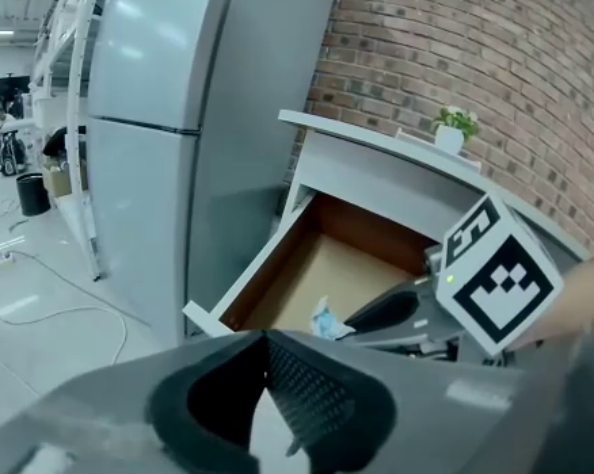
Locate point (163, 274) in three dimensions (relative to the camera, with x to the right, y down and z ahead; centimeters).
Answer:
(-31.9, 9.6, 42.6)

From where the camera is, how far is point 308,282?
361 millimetres

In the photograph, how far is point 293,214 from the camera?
32.2 cm

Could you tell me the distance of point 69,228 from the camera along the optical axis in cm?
75.1

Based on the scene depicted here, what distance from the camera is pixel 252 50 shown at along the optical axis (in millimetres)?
320

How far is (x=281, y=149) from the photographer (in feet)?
2.164

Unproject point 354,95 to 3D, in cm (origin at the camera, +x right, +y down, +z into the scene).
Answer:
(22.9, -51.3, 65.9)

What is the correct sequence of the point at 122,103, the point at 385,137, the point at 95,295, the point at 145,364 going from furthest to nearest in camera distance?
the point at 95,295, the point at 122,103, the point at 385,137, the point at 145,364

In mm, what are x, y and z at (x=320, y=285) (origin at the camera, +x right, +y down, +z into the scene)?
(43, 85, 361)

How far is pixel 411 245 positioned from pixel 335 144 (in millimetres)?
239

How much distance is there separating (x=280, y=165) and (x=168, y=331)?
2.202 feet

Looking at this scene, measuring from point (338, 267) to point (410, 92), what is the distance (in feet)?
2.212

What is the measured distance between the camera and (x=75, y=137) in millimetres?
369

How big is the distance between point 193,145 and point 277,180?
0.453 metres

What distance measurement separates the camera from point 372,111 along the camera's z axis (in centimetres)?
66.2

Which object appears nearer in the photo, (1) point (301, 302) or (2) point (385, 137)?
(2) point (385, 137)

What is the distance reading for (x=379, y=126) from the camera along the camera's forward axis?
26.52 inches

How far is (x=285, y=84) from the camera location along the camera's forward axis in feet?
1.615

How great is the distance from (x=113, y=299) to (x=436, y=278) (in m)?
0.975

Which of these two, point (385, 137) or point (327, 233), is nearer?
point (385, 137)

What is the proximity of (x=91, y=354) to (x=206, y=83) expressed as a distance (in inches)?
33.55

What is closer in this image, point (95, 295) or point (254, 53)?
point (254, 53)

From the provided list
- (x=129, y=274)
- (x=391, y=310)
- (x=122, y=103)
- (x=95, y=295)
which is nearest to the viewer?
(x=391, y=310)
